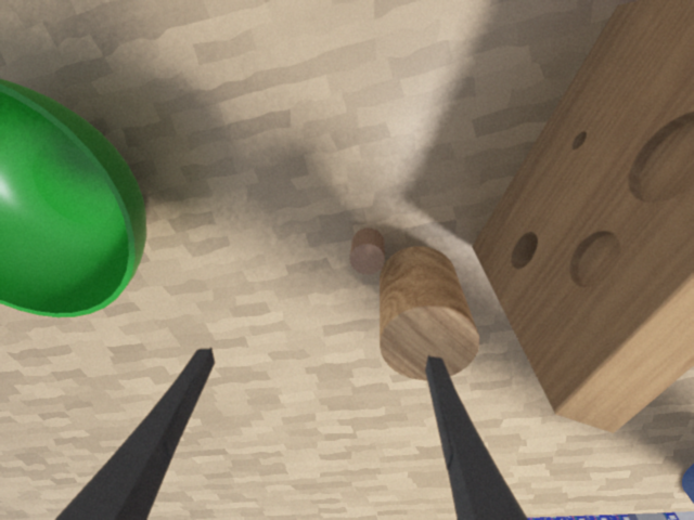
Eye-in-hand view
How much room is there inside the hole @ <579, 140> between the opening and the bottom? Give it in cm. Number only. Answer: 0.4
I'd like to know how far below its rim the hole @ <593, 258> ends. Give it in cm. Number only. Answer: 0.3
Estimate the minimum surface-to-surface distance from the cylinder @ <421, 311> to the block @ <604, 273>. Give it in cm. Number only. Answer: 1.4
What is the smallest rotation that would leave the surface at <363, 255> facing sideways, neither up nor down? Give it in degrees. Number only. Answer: 90
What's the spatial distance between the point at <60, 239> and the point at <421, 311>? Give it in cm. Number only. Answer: 22.2
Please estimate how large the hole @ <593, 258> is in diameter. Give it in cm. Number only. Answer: 2.0
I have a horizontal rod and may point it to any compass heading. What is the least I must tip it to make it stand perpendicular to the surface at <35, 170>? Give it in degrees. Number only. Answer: 89
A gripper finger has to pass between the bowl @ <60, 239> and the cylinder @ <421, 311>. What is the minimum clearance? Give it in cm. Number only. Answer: 12.6
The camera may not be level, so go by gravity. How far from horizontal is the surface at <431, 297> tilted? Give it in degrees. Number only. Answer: 90
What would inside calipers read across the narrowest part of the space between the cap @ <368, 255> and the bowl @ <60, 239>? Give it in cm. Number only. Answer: 10.6
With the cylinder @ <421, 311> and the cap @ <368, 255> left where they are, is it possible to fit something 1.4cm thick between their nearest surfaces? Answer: No.
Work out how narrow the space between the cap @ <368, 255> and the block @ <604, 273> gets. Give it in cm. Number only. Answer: 5.1
